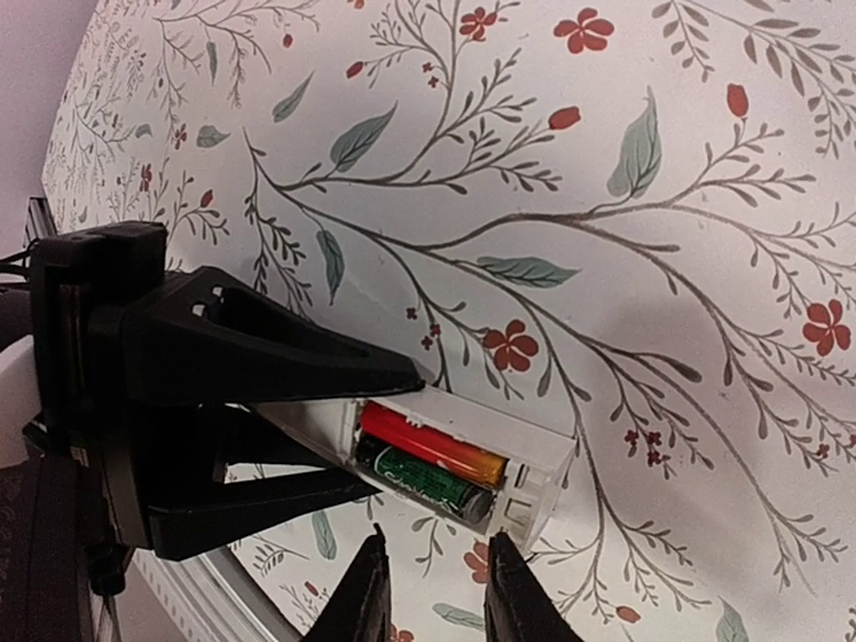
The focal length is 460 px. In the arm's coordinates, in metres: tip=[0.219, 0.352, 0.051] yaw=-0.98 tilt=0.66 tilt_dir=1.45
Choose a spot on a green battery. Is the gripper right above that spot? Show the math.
Green battery: at (430, 482)
Spot straight below the gripper: (473, 517)
Offset right in the picture: about -0.012 m
Offset up in the picture: about 0.008 m
Picture right, in the arm's axes = (cos(yaw), sin(yaw)) = (cos(-0.98), sin(-0.98)) = (0.557, -0.830)
Picture up, in the arm's axes = (-sin(yaw), cos(yaw)) = (0.830, 0.557)
Move = offset right * picture right + offset up * picture up = -0.012 * (0.557, -0.830) + 0.008 * (0.830, 0.557) = (0.000, 0.014) m
Goal = tip + move = (0.219, 0.352) + (0.000, 0.014) = (0.219, 0.366) m
Length of the move = sqrt(0.000^2 + 0.014^2) = 0.014 m
Lined up (within 0.02 m)? 0.014 < 0.02, so yes
